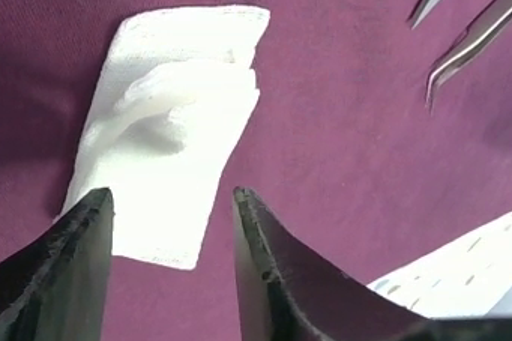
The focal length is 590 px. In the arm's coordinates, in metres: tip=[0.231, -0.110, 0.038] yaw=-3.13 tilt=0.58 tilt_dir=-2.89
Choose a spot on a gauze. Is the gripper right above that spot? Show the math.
Gauze: pixel (167, 131)
Going straight down, the gripper lands at: (134, 143)
Offset right in the image ≈ 0.010 m
Offset up in the image ≈ 0.001 m
Image right, in the arm's axes = (cos(yaw), sin(yaw)) = (cos(-3.13), sin(-3.13)) = (-1.000, -0.012)
Image up, in the arm's axes = (-sin(yaw), cos(yaw)) = (0.012, -1.000)
Move = offset right · image right + offset up · image up = 0.010 · (-1.000, -0.012) + 0.001 · (0.012, -1.000) = (-0.010, -0.001) m
Goal = tip + move = (0.231, -0.110) + (-0.010, -0.001) = (0.221, -0.111) m
Length of the move = √((-0.010)² + (-0.001)²) = 0.010 m
Lined up (within 0.02 m)? 0.010 < 0.02, so yes
